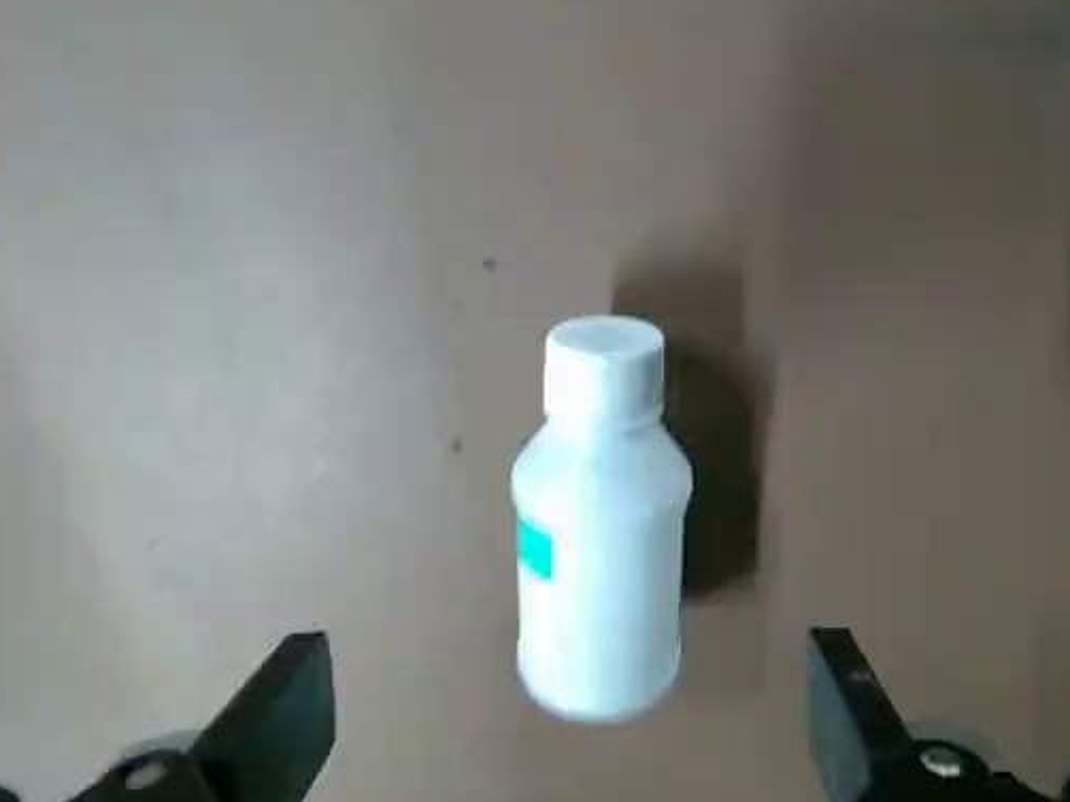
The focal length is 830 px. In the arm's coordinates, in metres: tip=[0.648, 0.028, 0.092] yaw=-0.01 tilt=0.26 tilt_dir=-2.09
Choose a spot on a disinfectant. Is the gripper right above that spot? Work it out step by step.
Disinfectant: pixel (603, 571)
Going straight down, the gripper lands at: (608, 521)
Error right in the picture ≈ -0.002 m
Error up in the picture ≈ -0.014 m
Picture right, in the arm's axes = (cos(yaw), sin(yaw)) = (cos(-0.01), sin(-0.01)) = (1.000, -0.010)
Picture up, in the arm's axes = (-sin(yaw), cos(yaw)) = (0.010, 1.000)
Move = error right * picture right + error up * picture up = -0.002 * (1.000, -0.010) + (-0.014) * (0.010, 1.000) = (-0.002, -0.014) m
Goal = tip + move = (0.648, 0.028) + (-0.002, -0.014) = (0.646, 0.014) m
Length of the move = sqrt((-0.002)^2 + (-0.014)^2) = 0.014 m
Lined up (within 0.02 m)? 0.014 < 0.02, so yes
